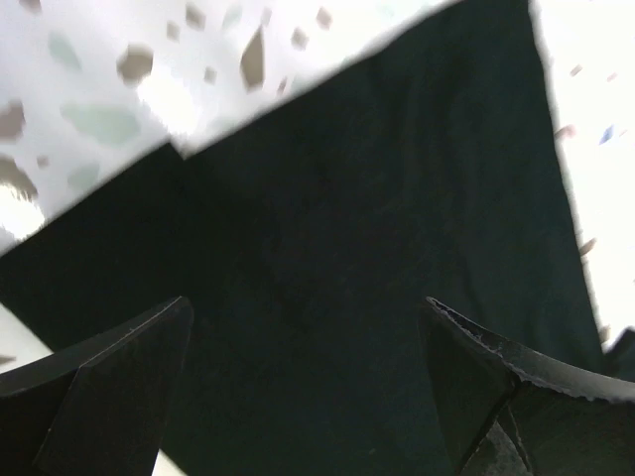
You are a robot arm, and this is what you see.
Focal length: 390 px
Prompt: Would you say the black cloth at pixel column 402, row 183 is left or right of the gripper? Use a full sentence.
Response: The black cloth at pixel column 402, row 183 is positioned to the gripper's right.

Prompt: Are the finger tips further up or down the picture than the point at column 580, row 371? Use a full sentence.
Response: In the picture, the finger tips appear further up.

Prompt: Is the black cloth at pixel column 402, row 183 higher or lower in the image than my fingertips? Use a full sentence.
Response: In the image, the black cloth at pixel column 402, row 183 appears higher than the fingertips.

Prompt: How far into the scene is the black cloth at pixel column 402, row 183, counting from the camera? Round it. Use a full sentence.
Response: The distance from the camera to the black cloth at pixel column 402, row 183 is 27 centimetres.

